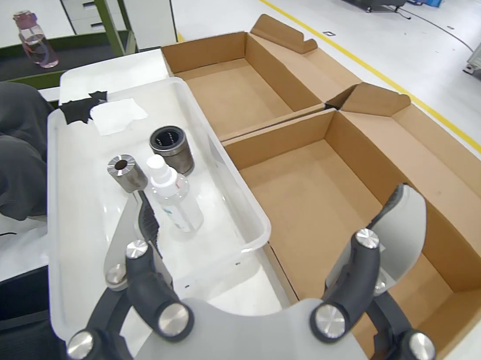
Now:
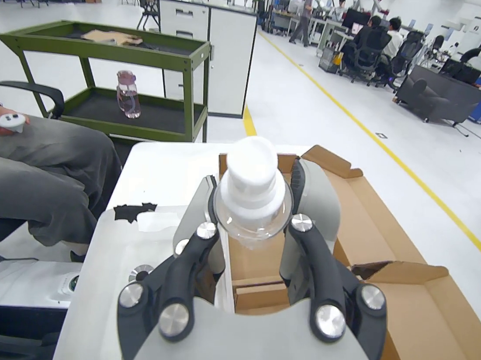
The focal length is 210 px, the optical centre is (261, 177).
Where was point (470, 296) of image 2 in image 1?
hidden
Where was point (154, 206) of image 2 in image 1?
[104, 94]
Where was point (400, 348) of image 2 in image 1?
[382, 148]
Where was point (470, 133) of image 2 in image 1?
[412, 15]
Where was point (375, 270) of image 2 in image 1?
[345, 98]
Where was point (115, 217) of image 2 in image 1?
[67, 121]
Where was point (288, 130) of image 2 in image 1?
hidden
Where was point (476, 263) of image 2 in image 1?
hidden
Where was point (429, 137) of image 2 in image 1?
[375, 26]
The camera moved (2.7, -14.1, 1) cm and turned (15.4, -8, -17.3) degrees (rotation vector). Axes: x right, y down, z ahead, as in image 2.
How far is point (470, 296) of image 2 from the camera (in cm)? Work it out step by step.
In image 1: hidden, so can't triangulate
Depth by eye ≈ 105.0 cm
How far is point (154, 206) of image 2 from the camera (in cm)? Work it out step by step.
In image 1: (104, 94)
Lens distortion: too large to triangulate
Depth by eye ≈ 34.7 cm
